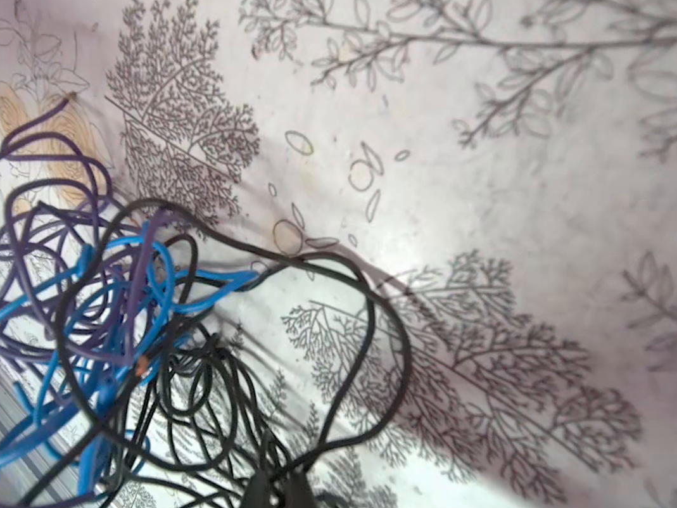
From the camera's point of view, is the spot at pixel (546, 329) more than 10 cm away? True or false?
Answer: false
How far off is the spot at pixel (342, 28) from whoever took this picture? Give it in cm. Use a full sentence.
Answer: The depth of the spot at pixel (342, 28) is 8.5 cm.
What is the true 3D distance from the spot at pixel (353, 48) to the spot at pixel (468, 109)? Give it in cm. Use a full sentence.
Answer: The Euclidean distance from the spot at pixel (353, 48) to the spot at pixel (468, 109) measures 2.5 cm.
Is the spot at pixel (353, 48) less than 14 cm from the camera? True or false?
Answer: true
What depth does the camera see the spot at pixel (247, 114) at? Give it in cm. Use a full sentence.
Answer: The camera is separated from the spot at pixel (247, 114) by 10.2 cm.
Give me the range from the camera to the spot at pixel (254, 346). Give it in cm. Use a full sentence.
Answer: In this image, the depth of the spot at pixel (254, 346) is roughly 12.6 cm.
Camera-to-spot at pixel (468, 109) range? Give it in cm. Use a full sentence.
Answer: The spot at pixel (468, 109) appears at a camera distance of 7.9 cm.
